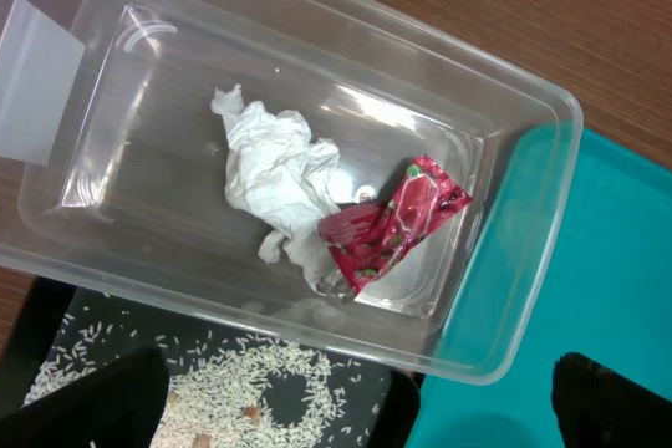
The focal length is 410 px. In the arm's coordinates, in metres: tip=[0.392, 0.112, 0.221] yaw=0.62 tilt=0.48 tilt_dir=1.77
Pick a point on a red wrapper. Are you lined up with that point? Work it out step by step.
Red wrapper: at (373, 232)
Where the gripper would land: (303, 266)
Error right in the image ~ 0.049 m
Error up in the image ~ 0.025 m
Image right, in the arm's axes = (cos(yaw), sin(yaw)) = (cos(0.62), sin(0.62)) = (0.814, 0.581)
Image up, in the arm's axes = (-sin(yaw), cos(yaw)) = (-0.581, 0.814)
Move = error right * image right + error up * image up = 0.049 * (0.814, 0.581) + 0.025 * (-0.581, 0.814) = (0.025, 0.049) m
New position = tip + move = (0.392, 0.112) + (0.025, 0.049) = (0.417, 0.161) m
Distance to move = sqrt(0.025**2 + 0.049**2) = 0.055 m
Lined up (within 0.02 m)? 0.055 >= 0.02, so no
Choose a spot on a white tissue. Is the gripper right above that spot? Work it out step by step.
White tissue: at (279, 167)
Where the gripper would land: (303, 266)
Error right in the image ~ -0.018 m
Error up in the image ~ 0.068 m
Image right, in the arm's axes = (cos(yaw), sin(yaw)) = (cos(0.62), sin(0.62)) = (0.814, 0.581)
Image up, in the arm's axes = (-sin(yaw), cos(yaw)) = (-0.581, 0.814)
Move = error right * image right + error up * image up = -0.018 * (0.814, 0.581) + 0.068 * (-0.581, 0.814) = (-0.054, 0.045) m
New position = tip + move = (0.392, 0.112) + (-0.054, 0.045) = (0.338, 0.157) m
Distance to move = sqrt((-0.054)**2 + 0.045**2) = 0.070 m
Lined up (within 0.02 m)? 0.070 >= 0.02, so no
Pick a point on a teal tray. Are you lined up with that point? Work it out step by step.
Teal tray: at (655, 260)
Where the gripper would land: (303, 266)
Error right in the image ~ 0.335 m
Error up in the image ~ -0.004 m
Image right, in the arm's axes = (cos(yaw), sin(yaw)) = (cos(0.62), sin(0.62)) = (0.814, 0.581)
Image up, in the arm's axes = (-sin(yaw), cos(yaw)) = (-0.581, 0.814)
Move = error right * image right + error up * image up = 0.335 * (0.814, 0.581) + (-0.004) * (-0.581, 0.814) = (0.275, 0.191) m
New position = tip + move = (0.392, 0.112) + (0.275, 0.191) = (0.667, 0.303) m
Distance to move = sqrt(0.275**2 + 0.191**2) = 0.335 m
Lined up (within 0.02 m)? 0.335 >= 0.02, so no
